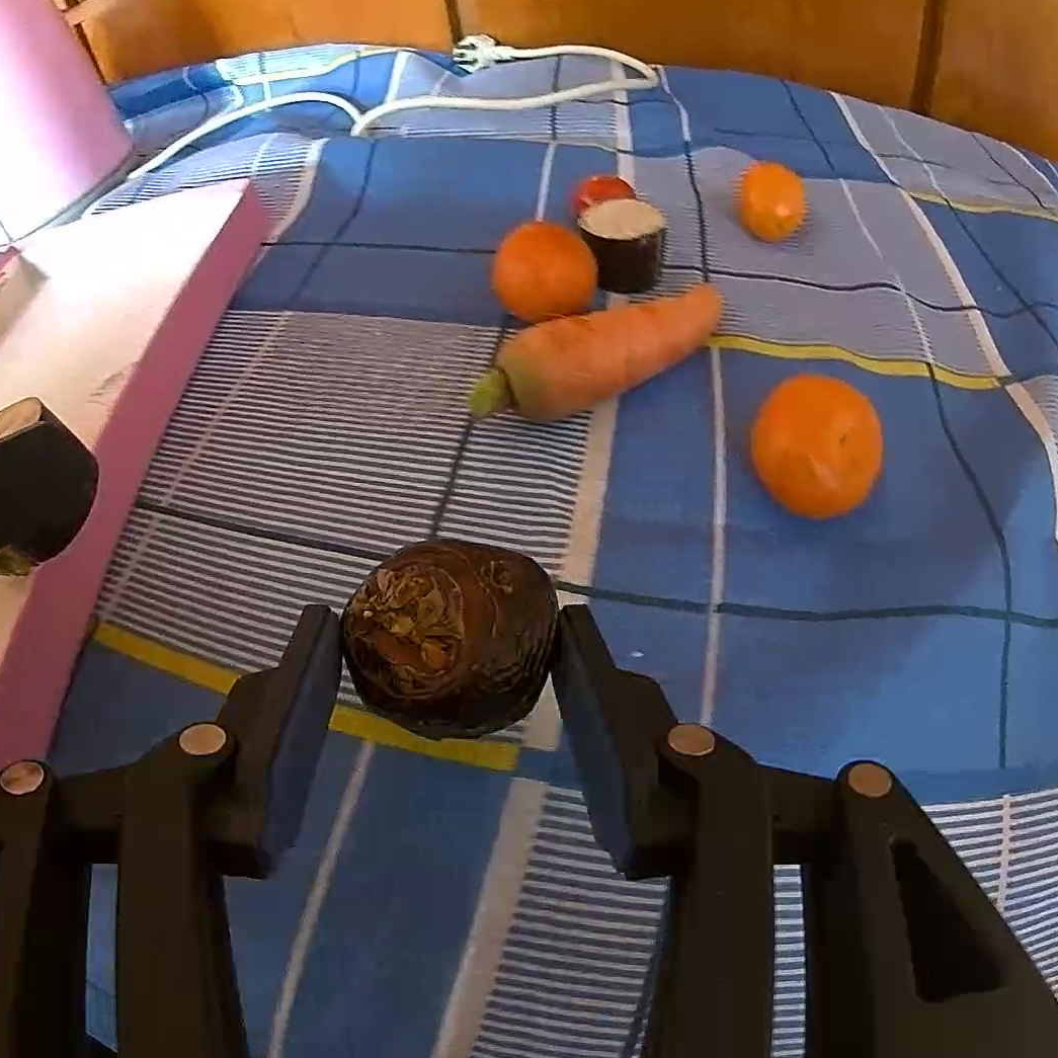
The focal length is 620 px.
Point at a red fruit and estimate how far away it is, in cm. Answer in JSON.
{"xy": [602, 191], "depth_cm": 24.4}
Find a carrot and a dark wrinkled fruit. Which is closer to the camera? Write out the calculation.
Carrot: pixel (598, 350), depth ≈ 18.0 cm
Dark wrinkled fruit: pixel (451, 650), depth ≈ 10.4 cm
Compare the depths: 10.4 < 18.0
Answer: dark wrinkled fruit
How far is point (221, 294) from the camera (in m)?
0.25
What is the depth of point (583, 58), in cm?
35.8
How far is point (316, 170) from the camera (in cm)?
31.5
